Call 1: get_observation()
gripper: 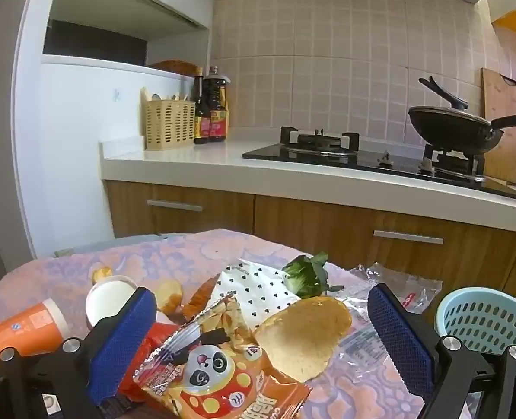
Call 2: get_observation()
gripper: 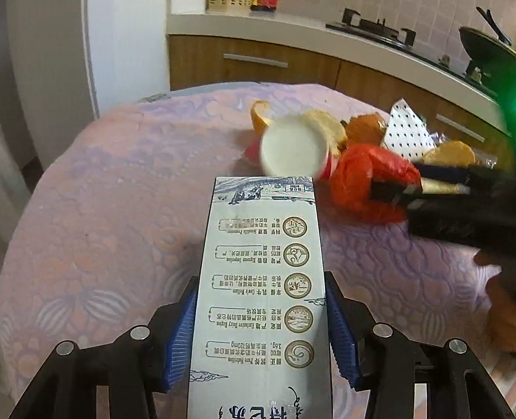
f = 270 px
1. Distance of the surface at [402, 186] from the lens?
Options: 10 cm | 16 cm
16 cm
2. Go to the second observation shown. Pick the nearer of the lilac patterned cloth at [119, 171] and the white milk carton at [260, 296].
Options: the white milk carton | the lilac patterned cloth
the white milk carton
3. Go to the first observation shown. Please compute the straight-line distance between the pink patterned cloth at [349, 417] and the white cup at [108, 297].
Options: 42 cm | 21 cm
21 cm
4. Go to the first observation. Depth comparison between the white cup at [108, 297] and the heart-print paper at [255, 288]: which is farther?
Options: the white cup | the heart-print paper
the heart-print paper
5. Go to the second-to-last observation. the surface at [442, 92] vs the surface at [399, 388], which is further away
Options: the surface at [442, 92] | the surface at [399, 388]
the surface at [442, 92]
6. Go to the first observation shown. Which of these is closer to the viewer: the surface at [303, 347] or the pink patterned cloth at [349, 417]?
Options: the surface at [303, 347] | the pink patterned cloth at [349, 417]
the pink patterned cloth at [349, 417]
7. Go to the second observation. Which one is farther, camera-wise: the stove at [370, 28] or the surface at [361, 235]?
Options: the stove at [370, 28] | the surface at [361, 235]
the stove at [370, 28]
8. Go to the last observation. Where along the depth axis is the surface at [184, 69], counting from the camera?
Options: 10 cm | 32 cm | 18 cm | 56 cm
56 cm
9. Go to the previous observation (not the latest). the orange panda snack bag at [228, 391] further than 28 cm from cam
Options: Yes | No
No
